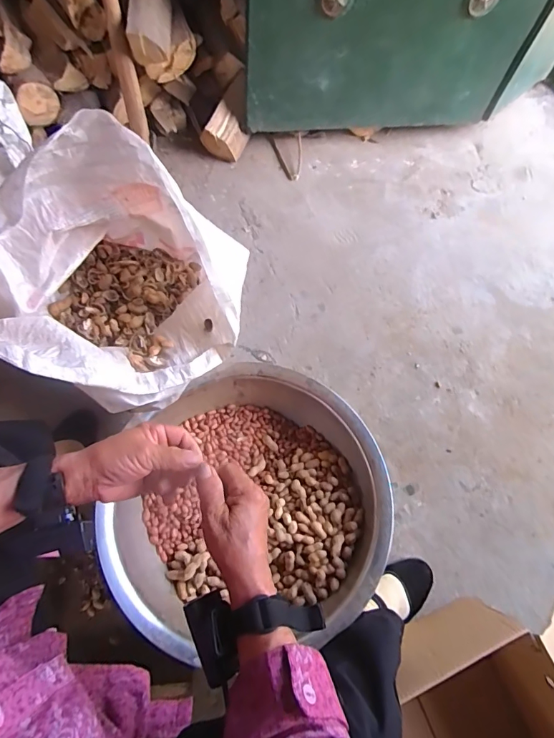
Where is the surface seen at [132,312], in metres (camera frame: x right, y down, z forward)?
(-0.210, -0.082, 0.599)

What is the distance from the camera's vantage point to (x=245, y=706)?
317 millimetres

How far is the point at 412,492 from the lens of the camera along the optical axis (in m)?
0.77

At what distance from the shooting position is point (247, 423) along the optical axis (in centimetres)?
75.7

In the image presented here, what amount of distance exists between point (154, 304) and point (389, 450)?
505mm

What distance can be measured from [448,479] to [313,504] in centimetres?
26.7

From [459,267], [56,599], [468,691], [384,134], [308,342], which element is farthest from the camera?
[384,134]

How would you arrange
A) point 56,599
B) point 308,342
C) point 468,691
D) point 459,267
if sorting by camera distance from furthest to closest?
1. point 459,267
2. point 308,342
3. point 56,599
4. point 468,691

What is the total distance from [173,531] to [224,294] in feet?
1.35

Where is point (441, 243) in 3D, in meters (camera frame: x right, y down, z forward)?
(0.405, -0.308, 1.010)

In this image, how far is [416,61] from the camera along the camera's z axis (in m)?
0.94

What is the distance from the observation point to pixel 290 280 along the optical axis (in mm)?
946

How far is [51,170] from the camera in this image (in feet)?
1.51

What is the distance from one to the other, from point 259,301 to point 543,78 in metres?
1.10

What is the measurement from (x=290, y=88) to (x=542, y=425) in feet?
3.04

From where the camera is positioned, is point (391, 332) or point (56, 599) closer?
point (56, 599)

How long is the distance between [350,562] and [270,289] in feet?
1.90

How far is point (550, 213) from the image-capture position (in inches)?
40.87

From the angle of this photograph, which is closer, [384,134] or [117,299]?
[117,299]

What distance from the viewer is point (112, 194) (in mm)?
526

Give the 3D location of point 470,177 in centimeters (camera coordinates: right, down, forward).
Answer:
(50.9, -50.4, 108.3)

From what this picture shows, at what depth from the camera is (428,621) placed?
1.999 ft

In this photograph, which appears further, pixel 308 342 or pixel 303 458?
pixel 308 342
